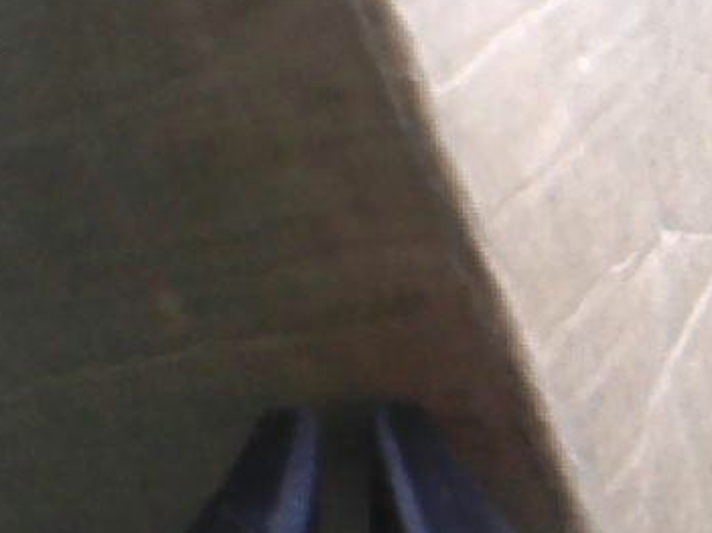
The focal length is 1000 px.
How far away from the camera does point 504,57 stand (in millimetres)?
111

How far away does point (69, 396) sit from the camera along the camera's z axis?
13.3 cm

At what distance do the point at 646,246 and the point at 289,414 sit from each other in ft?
0.19

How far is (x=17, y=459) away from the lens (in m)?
0.14

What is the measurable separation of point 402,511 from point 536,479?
2.7 cm

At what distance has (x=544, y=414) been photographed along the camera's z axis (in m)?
0.11

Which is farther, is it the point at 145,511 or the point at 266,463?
the point at 145,511

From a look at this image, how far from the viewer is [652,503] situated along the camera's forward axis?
0.13m

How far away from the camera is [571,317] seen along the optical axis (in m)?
0.12

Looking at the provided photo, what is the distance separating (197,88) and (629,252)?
0.212ft

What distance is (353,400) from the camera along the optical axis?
0.384 ft

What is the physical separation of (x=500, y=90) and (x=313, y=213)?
0.081 feet

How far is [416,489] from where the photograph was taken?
9.5 cm

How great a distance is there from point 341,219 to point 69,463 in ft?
0.20

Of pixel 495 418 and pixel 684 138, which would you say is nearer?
pixel 495 418

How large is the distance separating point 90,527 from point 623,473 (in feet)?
0.24

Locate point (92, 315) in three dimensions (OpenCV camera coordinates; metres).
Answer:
(-0.033, 0.006, 0.125)

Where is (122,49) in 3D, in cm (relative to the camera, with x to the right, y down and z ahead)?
(-2.5, -2.3, 10.5)

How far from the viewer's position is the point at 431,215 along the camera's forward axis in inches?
4.07

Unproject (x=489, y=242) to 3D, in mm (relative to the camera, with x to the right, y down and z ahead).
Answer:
(14, -3, 106)
